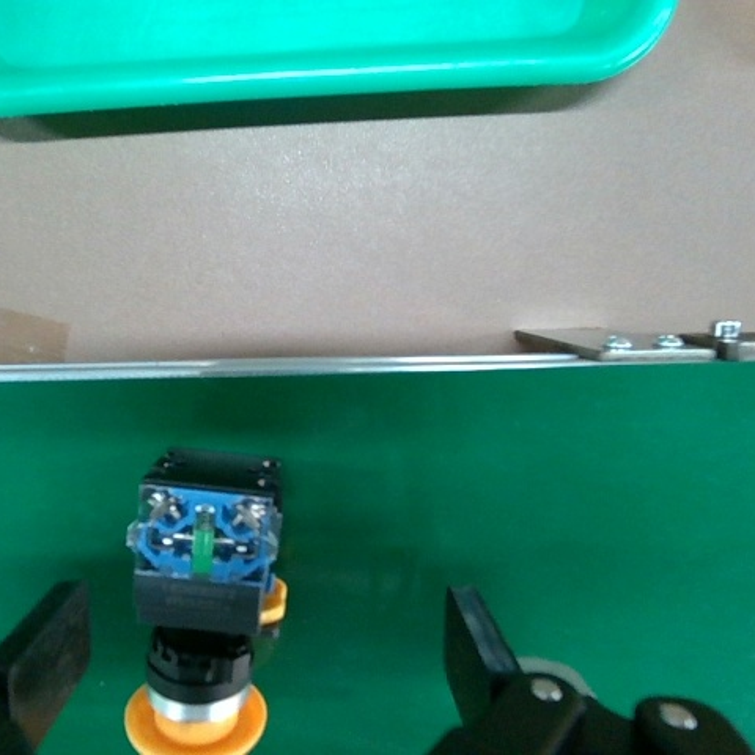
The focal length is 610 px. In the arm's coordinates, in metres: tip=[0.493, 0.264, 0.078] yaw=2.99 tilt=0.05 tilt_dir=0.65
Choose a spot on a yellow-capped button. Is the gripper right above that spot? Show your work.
Yellow-capped button: at (206, 604)
Going straight down, the gripper lands at: (272, 601)
Offset right in the picture ~ -0.013 m
Offset up in the picture ~ 0.008 m
Picture right, in the arm's axes = (cos(yaw), sin(yaw)) = (cos(2.99), sin(2.99)) = (-0.989, 0.151)
Picture up, in the arm's axes = (-sin(yaw), cos(yaw)) = (-0.151, -0.989)
Move = offset right * picture right + offset up * picture up = -0.013 * (-0.989, 0.151) + 0.008 * (-0.151, -0.989) = (0.012, -0.010) m
New position = tip + move = (0.493, 0.264) + (0.012, -0.010) = (0.505, 0.254) m
Length of the move = sqrt(0.012**2 + (-0.010)**2) = 0.016 m
Lined up (within 0.02 m)? 0.016 < 0.02, so yes
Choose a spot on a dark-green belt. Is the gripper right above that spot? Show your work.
Dark-green belt: at (592, 521)
Going straight down, the gripper lands at: (272, 601)
Offset right in the picture ~ 0.092 m
Offset up in the picture ~ 0.016 m
Picture right, in the arm's axes = (cos(yaw), sin(yaw)) = (cos(2.99), sin(2.99)) = (-0.989, 0.151)
Picture up, in the arm's axes = (-sin(yaw), cos(yaw)) = (-0.151, -0.989)
Move = offset right * picture right + offset up * picture up = 0.092 * (-0.989, 0.151) + 0.016 * (-0.151, -0.989) = (-0.093, -0.002) m
New position = tip + move = (0.493, 0.264) + (-0.093, -0.002) = (0.400, 0.262) m
Length of the move = sqrt((-0.093)**2 + (-0.002)**2) = 0.093 m
Lined up (within 0.02 m)? 0.093 >= 0.02, so no
